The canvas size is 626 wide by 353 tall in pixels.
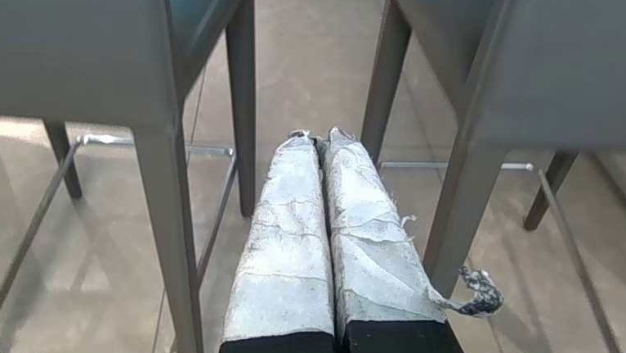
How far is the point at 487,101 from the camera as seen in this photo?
0.47 m

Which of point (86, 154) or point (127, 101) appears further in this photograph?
point (86, 154)

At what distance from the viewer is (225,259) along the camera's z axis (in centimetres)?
102.7

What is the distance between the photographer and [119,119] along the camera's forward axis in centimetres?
46.5

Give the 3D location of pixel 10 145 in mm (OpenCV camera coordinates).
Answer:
(-734, -75, 1219)

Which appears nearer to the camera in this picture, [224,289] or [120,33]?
[120,33]

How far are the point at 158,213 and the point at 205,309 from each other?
1.472 ft

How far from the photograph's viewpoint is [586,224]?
3.836 feet

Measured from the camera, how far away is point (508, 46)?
0.43m

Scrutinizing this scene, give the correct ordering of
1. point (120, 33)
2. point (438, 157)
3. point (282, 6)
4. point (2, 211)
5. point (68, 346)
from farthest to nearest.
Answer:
point (282, 6) → point (438, 157) → point (2, 211) → point (68, 346) → point (120, 33)

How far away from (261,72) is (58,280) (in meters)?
0.85

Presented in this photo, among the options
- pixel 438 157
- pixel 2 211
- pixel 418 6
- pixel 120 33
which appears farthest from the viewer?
pixel 438 157

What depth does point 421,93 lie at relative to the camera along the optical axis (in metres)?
1.52

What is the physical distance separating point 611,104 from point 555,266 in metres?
0.69

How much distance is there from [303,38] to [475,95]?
1.33m

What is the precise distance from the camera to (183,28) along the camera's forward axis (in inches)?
21.29

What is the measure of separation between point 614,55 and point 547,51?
5.4 centimetres

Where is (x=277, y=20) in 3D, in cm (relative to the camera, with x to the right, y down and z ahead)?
(-12.6, -53.8, 182.2)

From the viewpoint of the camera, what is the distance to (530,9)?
1.348 feet

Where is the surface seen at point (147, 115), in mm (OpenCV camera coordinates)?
(-148, -54, 460)

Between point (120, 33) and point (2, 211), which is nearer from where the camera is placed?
point (120, 33)

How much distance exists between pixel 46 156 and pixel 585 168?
1.28 m

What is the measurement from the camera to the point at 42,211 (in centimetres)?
89.6
